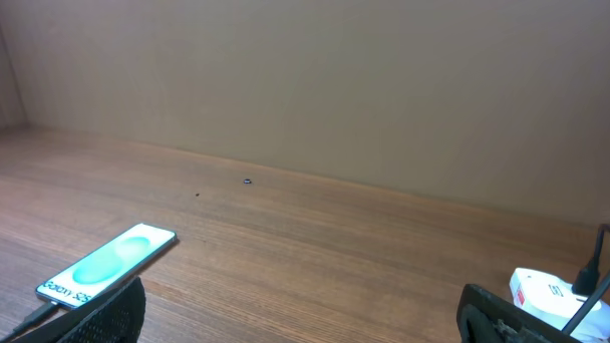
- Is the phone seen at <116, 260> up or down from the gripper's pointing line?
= down
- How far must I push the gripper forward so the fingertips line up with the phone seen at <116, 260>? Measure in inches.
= 9.2
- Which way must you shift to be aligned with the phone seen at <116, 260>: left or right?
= left
